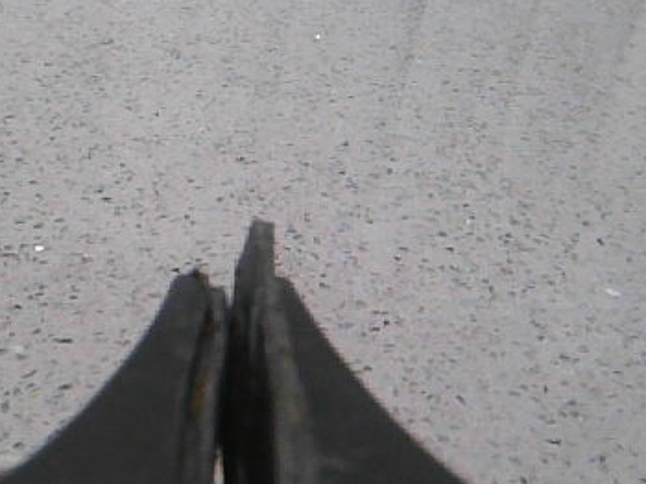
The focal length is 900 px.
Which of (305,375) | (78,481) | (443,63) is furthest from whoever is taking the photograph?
(443,63)

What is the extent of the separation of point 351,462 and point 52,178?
0.212 meters

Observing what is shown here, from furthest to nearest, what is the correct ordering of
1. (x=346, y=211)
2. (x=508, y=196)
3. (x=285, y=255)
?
(x=508, y=196) → (x=346, y=211) → (x=285, y=255)

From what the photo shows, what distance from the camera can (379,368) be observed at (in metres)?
0.226

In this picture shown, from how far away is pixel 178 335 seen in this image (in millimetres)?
102

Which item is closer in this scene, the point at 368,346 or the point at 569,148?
the point at 368,346

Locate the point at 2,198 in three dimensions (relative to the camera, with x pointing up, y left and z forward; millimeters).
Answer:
(12, 92, 254)

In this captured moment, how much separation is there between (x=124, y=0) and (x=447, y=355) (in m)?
0.241

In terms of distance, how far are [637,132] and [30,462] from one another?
333mm

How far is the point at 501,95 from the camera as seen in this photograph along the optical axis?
0.374 m

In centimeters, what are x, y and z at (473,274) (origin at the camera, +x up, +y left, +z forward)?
(-0.9, -4.2, 26.6)

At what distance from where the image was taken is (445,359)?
0.234m

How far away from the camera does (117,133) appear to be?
296 mm

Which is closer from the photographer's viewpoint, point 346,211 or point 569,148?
point 346,211

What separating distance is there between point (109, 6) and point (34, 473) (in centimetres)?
34.6

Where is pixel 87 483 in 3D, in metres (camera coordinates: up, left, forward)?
(-0.018, 0.018, 0.070)

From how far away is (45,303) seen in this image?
222 mm

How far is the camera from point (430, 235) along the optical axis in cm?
27.8

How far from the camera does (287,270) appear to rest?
0.826 ft

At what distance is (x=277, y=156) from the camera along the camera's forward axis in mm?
302

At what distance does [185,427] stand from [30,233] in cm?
17.4

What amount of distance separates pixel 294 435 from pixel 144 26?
1.051ft

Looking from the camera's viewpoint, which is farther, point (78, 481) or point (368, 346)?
point (368, 346)
